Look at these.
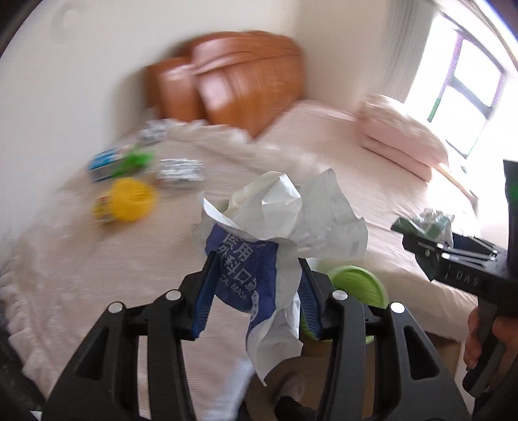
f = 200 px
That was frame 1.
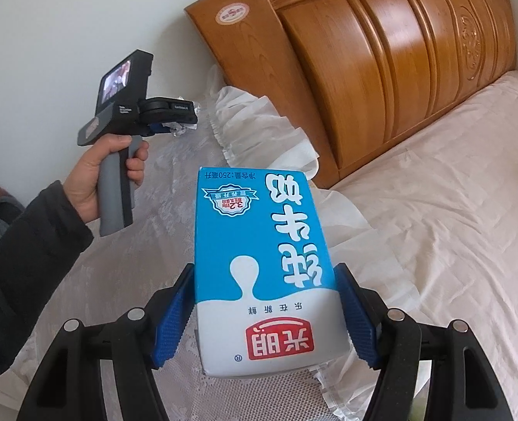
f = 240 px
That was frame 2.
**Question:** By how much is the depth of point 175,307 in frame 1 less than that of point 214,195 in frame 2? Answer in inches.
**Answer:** 1.8 inches

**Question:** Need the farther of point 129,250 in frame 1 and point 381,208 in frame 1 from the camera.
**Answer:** point 381,208 in frame 1

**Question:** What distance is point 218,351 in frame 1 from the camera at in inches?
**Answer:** 7.9 inches

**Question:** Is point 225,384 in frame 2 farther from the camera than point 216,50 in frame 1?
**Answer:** no

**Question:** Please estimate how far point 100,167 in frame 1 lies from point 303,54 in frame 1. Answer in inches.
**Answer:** 70.7 inches

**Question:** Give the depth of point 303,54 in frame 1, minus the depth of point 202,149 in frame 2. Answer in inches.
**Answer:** 39.0 inches

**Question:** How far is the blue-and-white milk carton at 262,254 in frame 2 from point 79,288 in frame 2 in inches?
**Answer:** 14.9 inches

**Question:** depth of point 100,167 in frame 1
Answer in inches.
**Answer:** 13.4 inches

